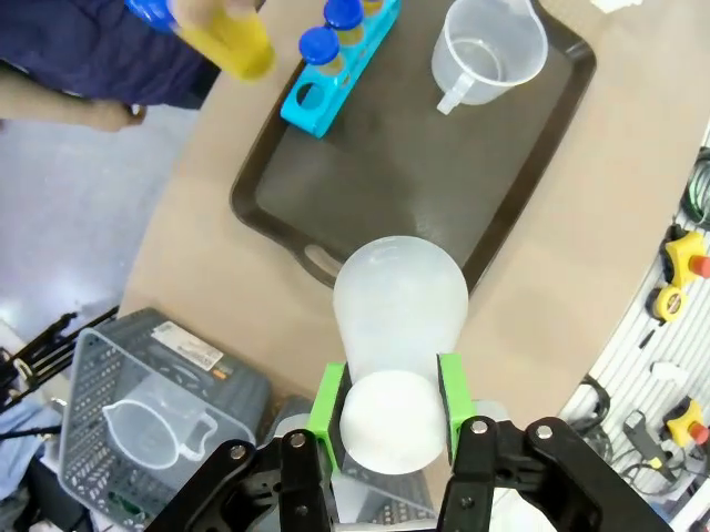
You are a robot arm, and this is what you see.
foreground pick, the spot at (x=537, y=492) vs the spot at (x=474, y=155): the spot at (x=537, y=492)
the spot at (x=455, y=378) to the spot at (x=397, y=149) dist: 345 mm
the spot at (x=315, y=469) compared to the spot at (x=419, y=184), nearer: the spot at (x=315, y=469)
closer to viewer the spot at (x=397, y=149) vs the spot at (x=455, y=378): the spot at (x=455, y=378)
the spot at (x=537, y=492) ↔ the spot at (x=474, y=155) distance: 392 mm
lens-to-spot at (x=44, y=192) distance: 1357 mm
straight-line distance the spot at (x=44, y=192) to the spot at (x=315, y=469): 1896 mm
